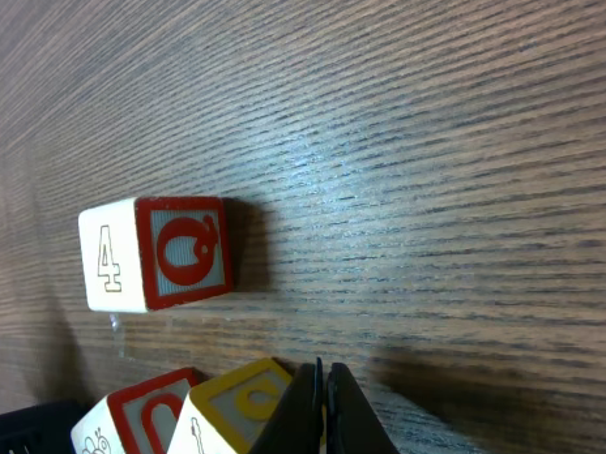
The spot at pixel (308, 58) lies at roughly 10.8 centimetres from the camera.
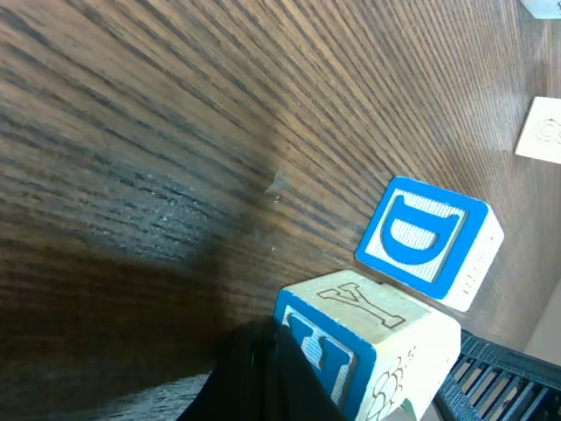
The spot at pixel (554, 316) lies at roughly 73.5 centimetres from the camera.
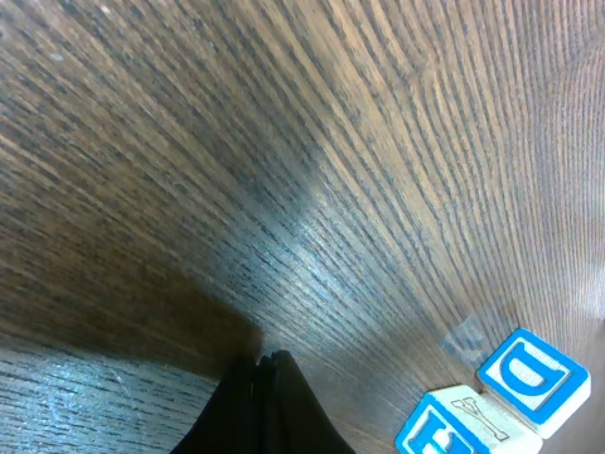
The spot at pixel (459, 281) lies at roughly 13.6 centimetres from the camera.
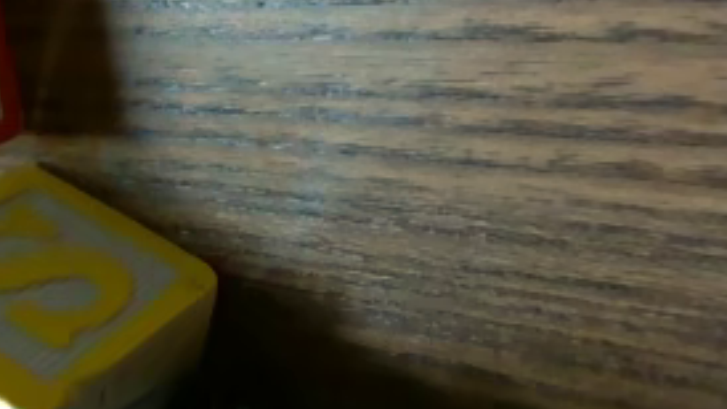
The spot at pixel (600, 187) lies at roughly 7.4 centimetres from the camera.
